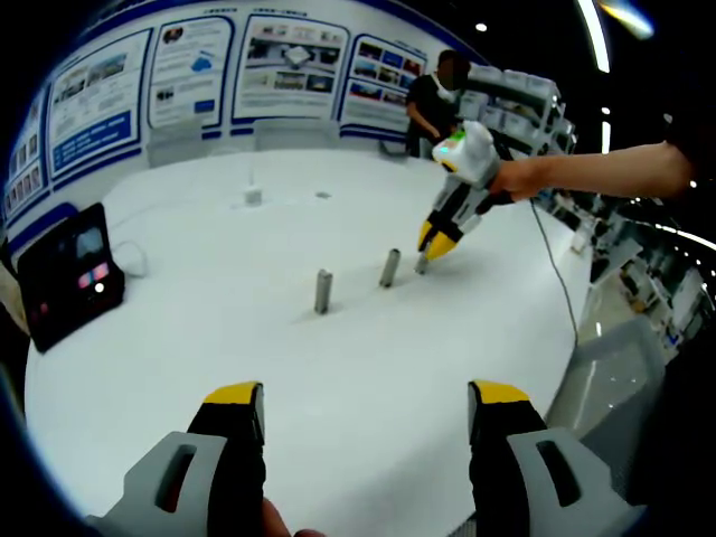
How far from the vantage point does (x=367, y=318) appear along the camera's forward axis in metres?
0.274

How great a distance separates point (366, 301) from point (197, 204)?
1.410 feet

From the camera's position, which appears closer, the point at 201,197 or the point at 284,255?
the point at 284,255

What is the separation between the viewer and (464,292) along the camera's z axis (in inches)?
13.67

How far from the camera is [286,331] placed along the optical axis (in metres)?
0.237

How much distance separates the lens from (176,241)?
309 mm

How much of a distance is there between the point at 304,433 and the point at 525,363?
11.23 inches

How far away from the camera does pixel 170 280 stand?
0.809 feet

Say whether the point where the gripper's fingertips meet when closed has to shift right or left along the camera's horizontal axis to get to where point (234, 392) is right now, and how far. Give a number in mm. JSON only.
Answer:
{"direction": "left", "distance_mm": 58}

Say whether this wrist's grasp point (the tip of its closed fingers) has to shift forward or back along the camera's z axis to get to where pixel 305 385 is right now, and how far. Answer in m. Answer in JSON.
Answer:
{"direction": "forward", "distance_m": 0.080}

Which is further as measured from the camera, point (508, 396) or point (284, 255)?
point (284, 255)

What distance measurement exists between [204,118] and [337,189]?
173.2 cm

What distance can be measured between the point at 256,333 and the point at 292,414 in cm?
9.4

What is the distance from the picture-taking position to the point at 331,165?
2.586 ft

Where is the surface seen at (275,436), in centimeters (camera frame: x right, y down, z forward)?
(-7.0, 13.2, 15.1)

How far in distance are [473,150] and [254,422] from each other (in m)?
0.311

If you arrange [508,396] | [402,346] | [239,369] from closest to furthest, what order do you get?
[508,396]
[239,369]
[402,346]

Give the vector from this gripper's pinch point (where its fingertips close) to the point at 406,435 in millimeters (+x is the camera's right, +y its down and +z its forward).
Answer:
(36, 83, 56)

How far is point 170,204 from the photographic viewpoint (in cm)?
40.0

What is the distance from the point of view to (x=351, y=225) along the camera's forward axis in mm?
444

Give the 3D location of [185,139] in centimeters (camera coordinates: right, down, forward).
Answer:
(-128.3, -98.1, 115.4)

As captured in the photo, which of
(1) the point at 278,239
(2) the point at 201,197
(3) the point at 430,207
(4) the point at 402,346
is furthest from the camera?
(3) the point at 430,207

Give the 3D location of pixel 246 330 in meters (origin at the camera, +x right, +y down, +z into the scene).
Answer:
(-0.122, 0.059, 0.226)

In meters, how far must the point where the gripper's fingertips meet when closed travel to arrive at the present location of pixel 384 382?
0.109

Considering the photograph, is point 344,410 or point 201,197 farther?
point 201,197

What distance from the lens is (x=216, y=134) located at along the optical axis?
4.720 feet

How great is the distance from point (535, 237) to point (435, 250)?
2.133 feet
